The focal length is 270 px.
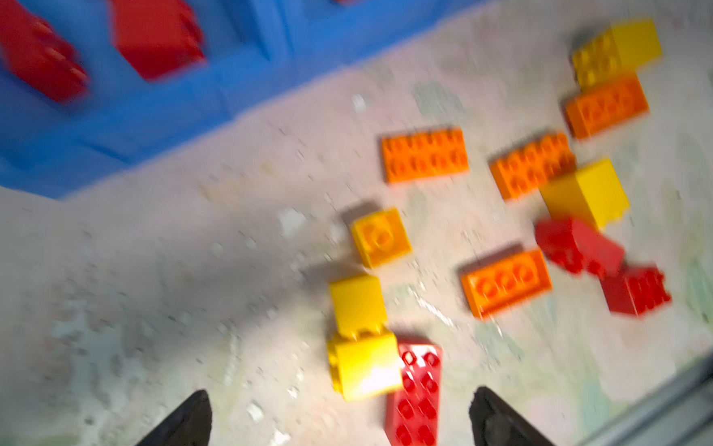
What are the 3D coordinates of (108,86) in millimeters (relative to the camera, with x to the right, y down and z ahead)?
(-170, -88, 182)

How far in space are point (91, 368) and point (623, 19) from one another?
1.658 feet

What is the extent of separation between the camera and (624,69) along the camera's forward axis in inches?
9.20

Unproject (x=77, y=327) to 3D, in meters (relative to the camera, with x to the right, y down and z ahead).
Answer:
(-0.184, 0.064, 0.165)

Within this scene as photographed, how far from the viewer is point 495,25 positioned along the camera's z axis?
0.813 ft

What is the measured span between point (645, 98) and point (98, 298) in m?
0.44

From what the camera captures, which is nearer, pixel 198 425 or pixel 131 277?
pixel 198 425

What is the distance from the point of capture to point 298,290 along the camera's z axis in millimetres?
193

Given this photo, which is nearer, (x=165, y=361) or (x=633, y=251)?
(x=165, y=361)

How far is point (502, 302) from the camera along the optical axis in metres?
0.21

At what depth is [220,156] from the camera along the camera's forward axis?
19.3cm

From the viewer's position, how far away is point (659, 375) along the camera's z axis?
243 millimetres

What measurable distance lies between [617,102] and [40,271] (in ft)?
1.47

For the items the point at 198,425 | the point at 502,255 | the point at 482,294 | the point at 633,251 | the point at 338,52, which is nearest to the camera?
the point at 198,425

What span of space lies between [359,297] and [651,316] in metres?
0.27

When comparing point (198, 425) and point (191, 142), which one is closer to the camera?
point (198, 425)

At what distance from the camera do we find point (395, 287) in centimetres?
20.7

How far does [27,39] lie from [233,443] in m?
0.26

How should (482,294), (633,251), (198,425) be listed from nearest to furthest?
(198,425) → (482,294) → (633,251)

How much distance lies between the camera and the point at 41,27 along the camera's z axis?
15.4 cm

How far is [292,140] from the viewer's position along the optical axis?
20.4cm

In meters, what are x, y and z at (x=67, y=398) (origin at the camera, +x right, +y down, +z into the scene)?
(-0.187, 0.105, 0.159)

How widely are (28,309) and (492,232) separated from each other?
33.1 cm
